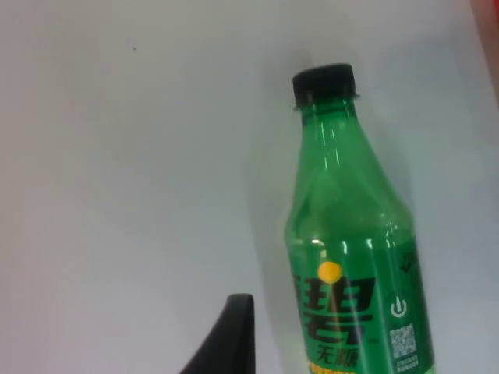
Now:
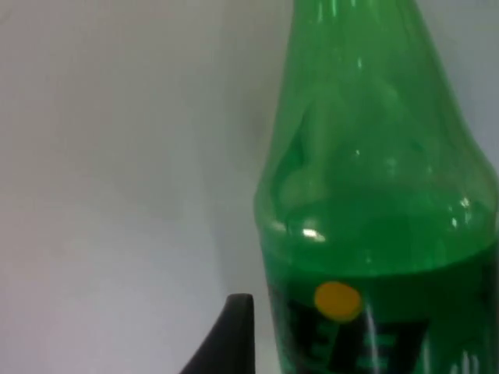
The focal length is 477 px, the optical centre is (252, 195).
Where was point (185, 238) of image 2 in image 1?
[238, 263]
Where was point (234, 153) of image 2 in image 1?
[267, 210]
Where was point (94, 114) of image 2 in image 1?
[187, 190]
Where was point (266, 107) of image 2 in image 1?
[285, 183]
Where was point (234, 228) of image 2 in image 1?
[268, 256]
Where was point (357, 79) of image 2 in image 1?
[336, 165]
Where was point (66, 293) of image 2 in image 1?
[166, 300]
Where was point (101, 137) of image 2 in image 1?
[191, 203]
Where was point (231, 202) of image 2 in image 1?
[266, 240]
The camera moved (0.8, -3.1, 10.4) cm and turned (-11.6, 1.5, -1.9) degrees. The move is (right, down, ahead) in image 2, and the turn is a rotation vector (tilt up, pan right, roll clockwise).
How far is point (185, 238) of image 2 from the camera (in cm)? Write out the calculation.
Same point in image 1: (238, 263)
Lens distortion: small
Without the rotation = (238, 263) rotated by (11.6, -1.5, 1.9) degrees = (225, 165)
Disparity in y = 165 − 238 = -73 px
Pixels from centre = 165 − 195 = -30 px
Depth = (focal length × move down − pixels from centre × move ahead) ÷ disparity = (477 × (-3.1) − (-30) × 10.4) ÷ (-73) = (-1478.7 − (-312)) ÷ (-73) = -1166.7 ÷ (-73) = 16.0 cm
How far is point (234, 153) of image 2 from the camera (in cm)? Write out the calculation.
Same point in image 1: (267, 210)
Lens distortion: small
Without the rotation = (267, 210) rotated by (11.6, -1.5, 1.9) degrees = (256, 113)
Disparity in y = 113 − 153 = -40 px
Pixels from centre = 113 − 195 = -82 px
Depth = (focal length × move down − pixels from centre × move ahead) ÷ disparity = (477 × (-3.1) − (-82) × 10.4) ÷ (-40) = (-1478.7 − (-852.8)) ÷ (-40) = -625.9 ÷ (-40) = 15.6 cm
